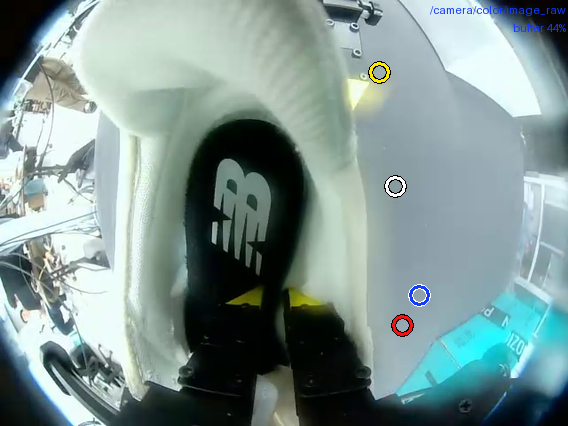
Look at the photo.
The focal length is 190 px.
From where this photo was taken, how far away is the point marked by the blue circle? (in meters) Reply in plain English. Roughly 0.132 m.
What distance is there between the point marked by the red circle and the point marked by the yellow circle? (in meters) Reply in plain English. Somewhere around 0.240 m.
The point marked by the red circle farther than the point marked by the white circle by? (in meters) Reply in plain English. 0.022 m.
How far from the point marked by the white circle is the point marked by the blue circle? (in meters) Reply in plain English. It's about 0.114 m.
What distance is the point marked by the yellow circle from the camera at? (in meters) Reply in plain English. I'd estimate 0.101 m.
